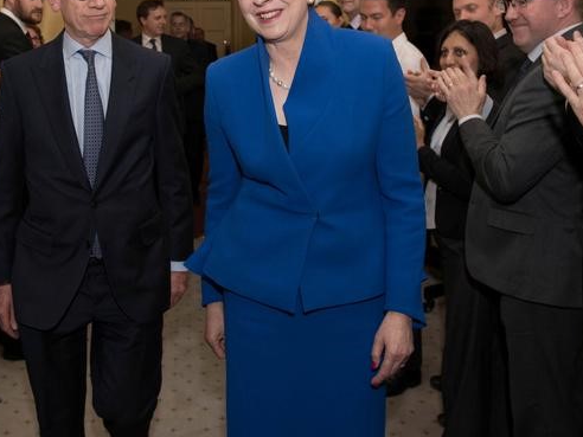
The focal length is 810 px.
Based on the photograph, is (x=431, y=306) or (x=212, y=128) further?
(x=431, y=306)

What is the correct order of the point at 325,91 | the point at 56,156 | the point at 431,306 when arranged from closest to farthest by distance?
the point at 325,91 → the point at 56,156 → the point at 431,306

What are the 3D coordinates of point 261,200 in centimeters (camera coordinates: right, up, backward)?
(-8, 5, -206)

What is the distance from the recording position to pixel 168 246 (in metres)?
2.62

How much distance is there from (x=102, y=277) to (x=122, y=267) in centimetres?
9

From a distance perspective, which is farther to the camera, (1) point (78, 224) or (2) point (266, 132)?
(1) point (78, 224)

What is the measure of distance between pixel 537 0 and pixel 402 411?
197 cm

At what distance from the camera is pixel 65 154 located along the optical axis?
2383 mm

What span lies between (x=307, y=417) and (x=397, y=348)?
0.30m

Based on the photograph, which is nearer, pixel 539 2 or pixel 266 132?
pixel 266 132

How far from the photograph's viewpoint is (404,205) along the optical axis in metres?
2.05

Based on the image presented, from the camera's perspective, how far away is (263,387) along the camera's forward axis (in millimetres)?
2125

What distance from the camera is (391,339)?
2.06 metres

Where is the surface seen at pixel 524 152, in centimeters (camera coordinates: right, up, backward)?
(70, 20, -247)

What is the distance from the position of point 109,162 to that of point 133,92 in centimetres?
23

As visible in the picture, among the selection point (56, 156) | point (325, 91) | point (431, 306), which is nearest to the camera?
point (325, 91)

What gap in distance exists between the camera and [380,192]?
2090mm

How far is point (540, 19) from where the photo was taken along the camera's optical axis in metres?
2.82

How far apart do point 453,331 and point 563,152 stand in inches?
37.4

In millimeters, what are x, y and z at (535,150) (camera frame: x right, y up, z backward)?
(723, 203, -2455)

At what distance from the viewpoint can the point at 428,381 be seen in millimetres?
4197

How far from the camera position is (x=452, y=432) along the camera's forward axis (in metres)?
3.15

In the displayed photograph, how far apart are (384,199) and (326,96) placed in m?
0.31
